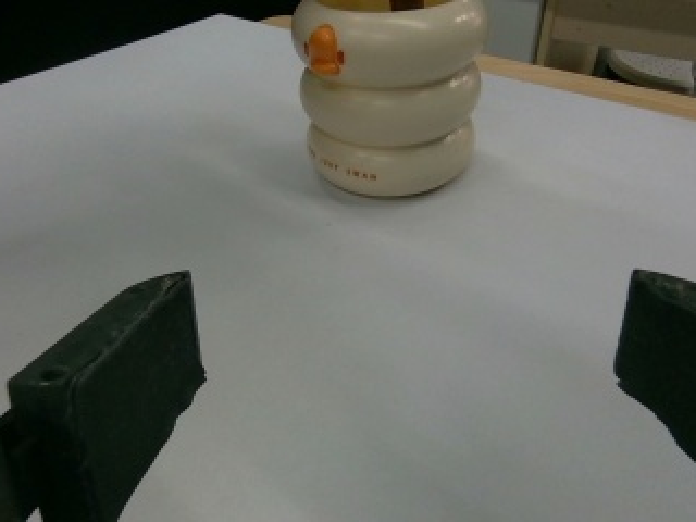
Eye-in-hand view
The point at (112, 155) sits 339 millimeters from the camera.
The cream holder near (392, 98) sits 236 millimeters from the camera.
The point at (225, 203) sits 285 millimeters from the camera.
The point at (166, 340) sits 83 millimeters from the camera.
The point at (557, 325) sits 198 millimeters from the camera.
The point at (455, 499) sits 150 millimeters from the camera.
